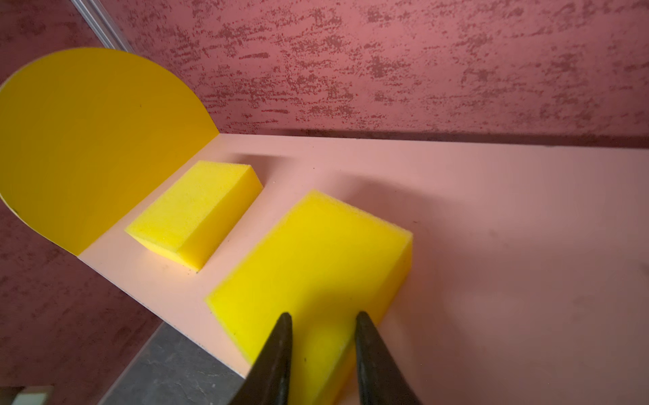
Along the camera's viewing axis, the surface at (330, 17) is 11 inches out.
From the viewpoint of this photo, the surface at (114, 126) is 9 inches away.
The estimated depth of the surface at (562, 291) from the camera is 4 inches.
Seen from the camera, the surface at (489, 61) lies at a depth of 9 inches.
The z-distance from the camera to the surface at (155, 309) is 6 inches.
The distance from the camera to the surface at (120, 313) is 23 inches.
